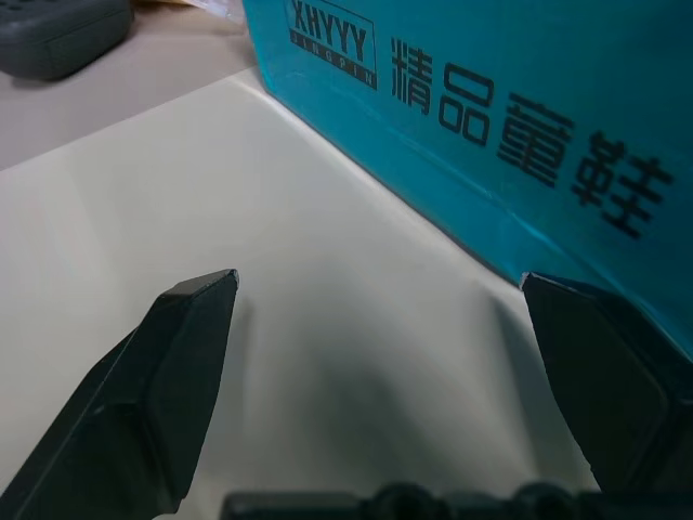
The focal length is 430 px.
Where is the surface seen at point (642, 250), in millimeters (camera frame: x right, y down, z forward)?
(60, -2, 85)

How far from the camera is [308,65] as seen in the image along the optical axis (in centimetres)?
16.7

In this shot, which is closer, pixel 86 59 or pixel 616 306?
pixel 616 306

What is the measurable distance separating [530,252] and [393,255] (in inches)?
1.63

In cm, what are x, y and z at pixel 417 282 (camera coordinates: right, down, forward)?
(2.2, 0.6, 13.0)

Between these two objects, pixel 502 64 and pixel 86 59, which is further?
pixel 86 59

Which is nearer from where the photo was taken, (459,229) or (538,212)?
(538,212)

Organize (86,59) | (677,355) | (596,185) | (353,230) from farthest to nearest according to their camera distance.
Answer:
(86,59) → (353,230) → (596,185) → (677,355)

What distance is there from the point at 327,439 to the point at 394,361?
2.6 cm

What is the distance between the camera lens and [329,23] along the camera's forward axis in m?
0.139

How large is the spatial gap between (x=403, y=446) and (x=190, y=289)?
6.1 cm

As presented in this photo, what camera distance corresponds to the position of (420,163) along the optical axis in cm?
13.6

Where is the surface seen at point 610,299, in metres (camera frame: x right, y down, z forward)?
(0.048, 0.007, 0.077)

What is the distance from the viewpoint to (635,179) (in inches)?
3.13

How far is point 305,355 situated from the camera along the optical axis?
0.116 metres

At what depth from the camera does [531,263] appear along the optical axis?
4.53 inches

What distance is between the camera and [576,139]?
85 millimetres

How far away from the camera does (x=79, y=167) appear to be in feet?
0.599

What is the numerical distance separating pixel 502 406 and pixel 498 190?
5.5 centimetres

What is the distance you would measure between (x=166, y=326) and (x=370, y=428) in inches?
2.25

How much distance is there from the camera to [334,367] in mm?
113

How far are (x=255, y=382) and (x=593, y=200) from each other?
91 millimetres

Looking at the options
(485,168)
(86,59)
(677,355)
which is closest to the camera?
(677,355)
